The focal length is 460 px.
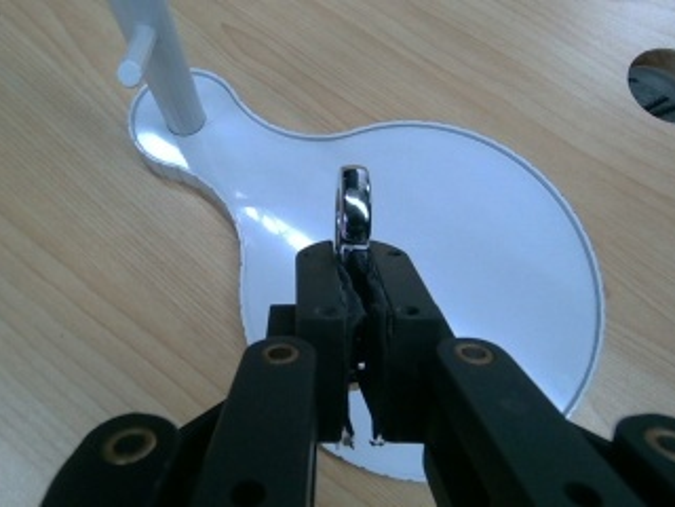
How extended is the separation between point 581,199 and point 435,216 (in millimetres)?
84

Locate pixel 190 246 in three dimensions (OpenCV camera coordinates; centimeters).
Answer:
(-7.4, -0.4, 22.6)

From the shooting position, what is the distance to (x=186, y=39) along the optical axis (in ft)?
0.85

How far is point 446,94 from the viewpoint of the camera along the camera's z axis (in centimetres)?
26.0

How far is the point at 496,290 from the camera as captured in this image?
21.9 centimetres

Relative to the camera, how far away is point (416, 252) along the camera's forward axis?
0.726ft

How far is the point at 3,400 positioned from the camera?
200mm

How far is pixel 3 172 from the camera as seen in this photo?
228 millimetres

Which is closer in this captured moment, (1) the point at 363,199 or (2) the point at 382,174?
(1) the point at 363,199

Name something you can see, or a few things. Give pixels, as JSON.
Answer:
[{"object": "ring", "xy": [355, 210]}]

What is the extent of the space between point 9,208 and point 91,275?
5.9 cm

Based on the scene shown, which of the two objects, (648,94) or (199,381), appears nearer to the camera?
(199,381)

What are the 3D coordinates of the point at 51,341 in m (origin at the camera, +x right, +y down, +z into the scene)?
(-0.136, 0.042, 0.208)

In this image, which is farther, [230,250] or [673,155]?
[673,155]

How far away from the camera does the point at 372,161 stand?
0.23 meters

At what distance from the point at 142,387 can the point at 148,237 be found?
73mm

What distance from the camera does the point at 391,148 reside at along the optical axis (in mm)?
234

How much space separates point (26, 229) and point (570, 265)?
269mm
